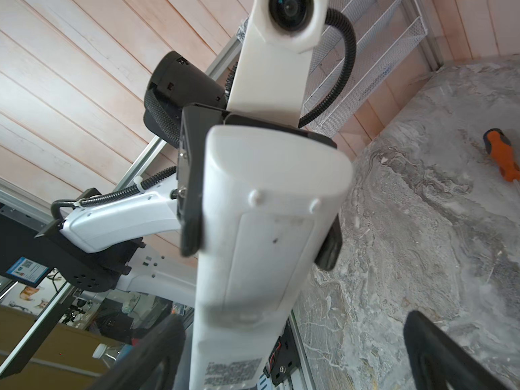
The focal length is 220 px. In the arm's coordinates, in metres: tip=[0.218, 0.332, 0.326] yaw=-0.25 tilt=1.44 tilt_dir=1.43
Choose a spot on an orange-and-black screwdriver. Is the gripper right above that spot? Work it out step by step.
Orange-and-black screwdriver: at (504, 156)
Where the gripper would land: below the image
Error right in the image ≈ 0.211 m
Error up in the image ≈ 0.276 m
Image right, in the arm's axes = (cos(yaw), sin(yaw)) = (cos(-0.25), sin(-0.25)) = (0.969, -0.247)
Image up, in the arm's axes = (-sin(yaw), cos(yaw)) = (0.247, 0.969)
Move = error right × image right + error up × image up = 0.211 × (0.969, -0.247) + 0.276 × (0.247, 0.969) = (0.273, 0.215) m
Goal = tip + move = (0.218, 0.332) + (0.273, 0.215) = (0.491, 0.547) m
Length of the move = √(0.273² + 0.215²) = 0.347 m
Lined up (within 0.02 m)? 0.347 ≥ 0.02, so no
